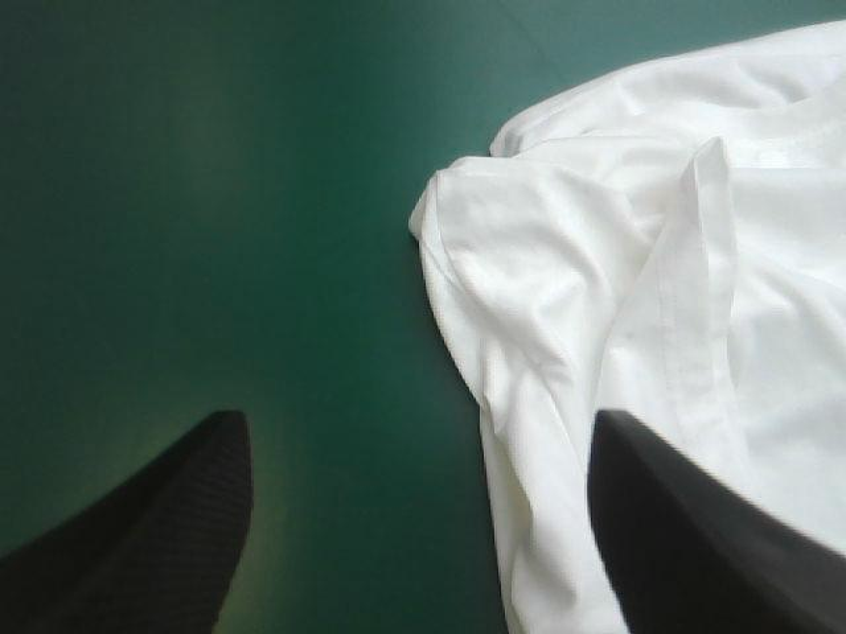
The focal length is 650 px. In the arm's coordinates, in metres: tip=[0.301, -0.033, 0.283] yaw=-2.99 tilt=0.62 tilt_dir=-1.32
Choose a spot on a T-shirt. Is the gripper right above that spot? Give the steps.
T-shirt: pixel (639, 258)
Spot straight below the gripper: (451, 453)
Offset right in the image ≈ 0.099 m
Offset up in the image ≈ 0.095 m
Image right, in the arm's axes = (cos(yaw), sin(yaw)) = (cos(-2.99), sin(-2.99)) = (-0.989, -0.151)
Image up, in the arm's axes = (-sin(yaw), cos(yaw)) = (0.151, -0.989)
Move = offset right × image right + offset up × image up = 0.099 × (-0.989, -0.151) + 0.095 × (0.151, -0.989) = (-0.084, -0.109) m
Target = tip + move = (0.301, -0.033) + (-0.084, -0.109) = (0.217, -0.142) m
Length of the move = √((-0.084)² + (-0.109)²) = 0.138 m
Lined up (within 0.02 m)? 0.138 ≥ 0.02, so no
